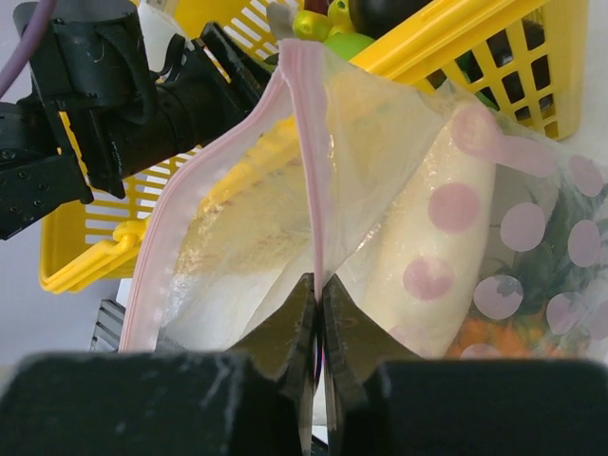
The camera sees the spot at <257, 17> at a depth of 48.6 cm.
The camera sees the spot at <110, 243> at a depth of 30.9 cm.
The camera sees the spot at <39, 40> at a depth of 22.8 cm.
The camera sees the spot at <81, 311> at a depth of 83.2 cm.
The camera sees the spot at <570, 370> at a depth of 3.4 cm.
